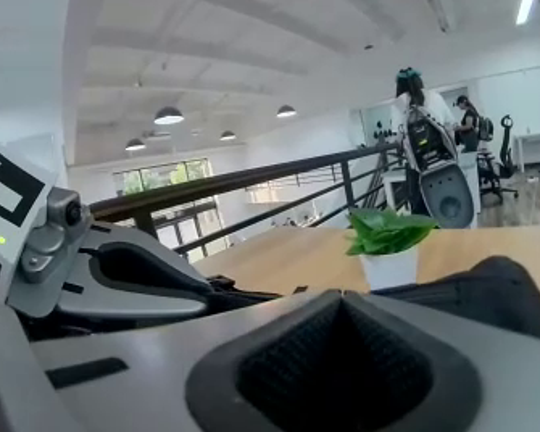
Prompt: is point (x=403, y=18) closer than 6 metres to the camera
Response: yes

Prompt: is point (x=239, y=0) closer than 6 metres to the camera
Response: yes

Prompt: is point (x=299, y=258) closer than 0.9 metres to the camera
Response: yes

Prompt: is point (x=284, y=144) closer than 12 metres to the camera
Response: yes

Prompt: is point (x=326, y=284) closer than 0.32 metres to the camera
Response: no

